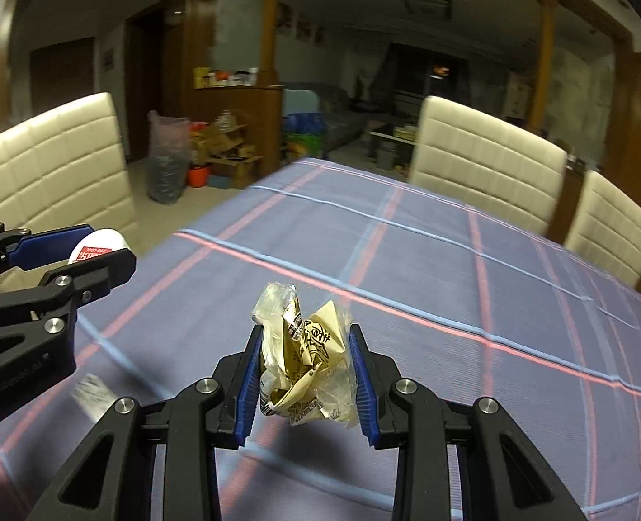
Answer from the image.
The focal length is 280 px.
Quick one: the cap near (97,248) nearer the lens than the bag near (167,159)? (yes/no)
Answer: Yes
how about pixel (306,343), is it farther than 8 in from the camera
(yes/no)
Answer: No
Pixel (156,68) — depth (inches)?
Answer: Looks like 93.2 in.
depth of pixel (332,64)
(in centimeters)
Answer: Maybe 440.7 cm.
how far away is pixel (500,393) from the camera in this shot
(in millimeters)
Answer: Approximately 184 mm.
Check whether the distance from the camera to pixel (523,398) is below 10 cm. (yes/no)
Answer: No
